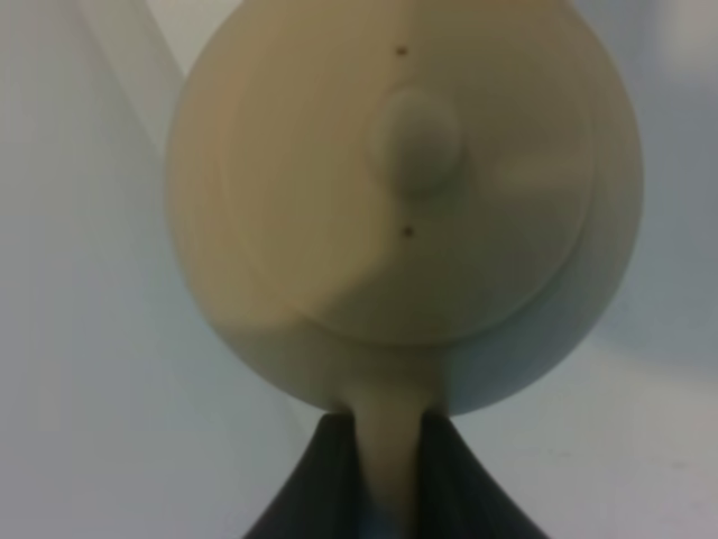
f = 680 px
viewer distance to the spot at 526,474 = 24.9cm.
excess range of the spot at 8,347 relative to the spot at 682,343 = 13.1cm.
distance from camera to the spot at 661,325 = 18.5cm.
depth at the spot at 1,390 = 32.1cm.
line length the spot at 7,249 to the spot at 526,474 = 24.1cm.
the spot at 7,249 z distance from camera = 30.7cm.
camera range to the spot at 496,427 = 24.7cm.
